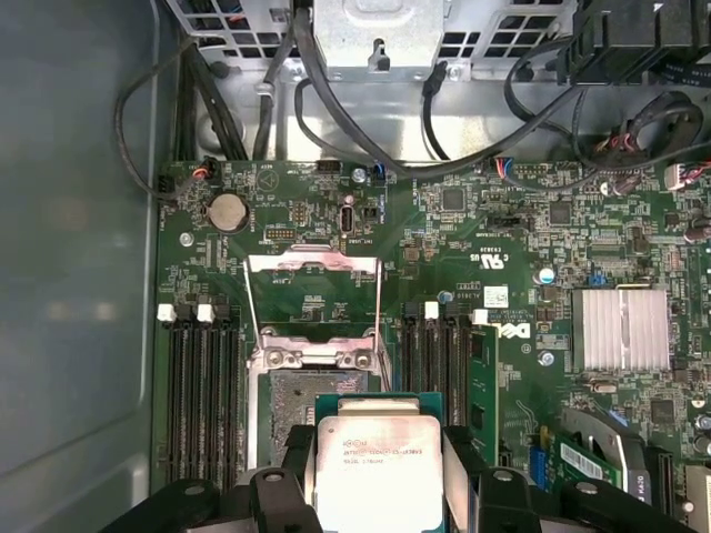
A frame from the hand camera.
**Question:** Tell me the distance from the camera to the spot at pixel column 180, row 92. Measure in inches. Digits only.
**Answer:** 10.3

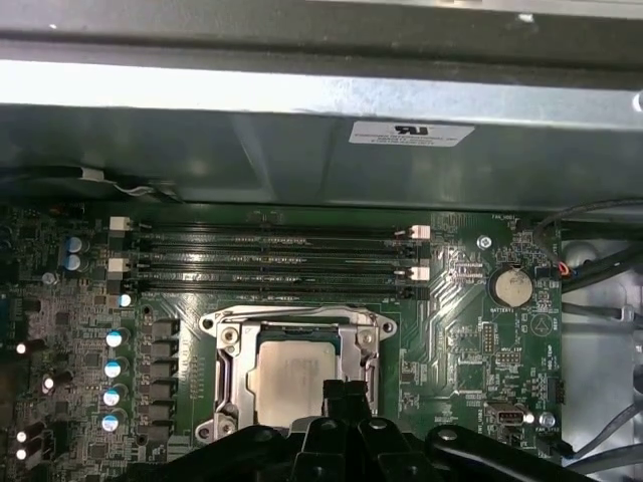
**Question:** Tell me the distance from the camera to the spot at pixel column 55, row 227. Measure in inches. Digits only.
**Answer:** 8.1

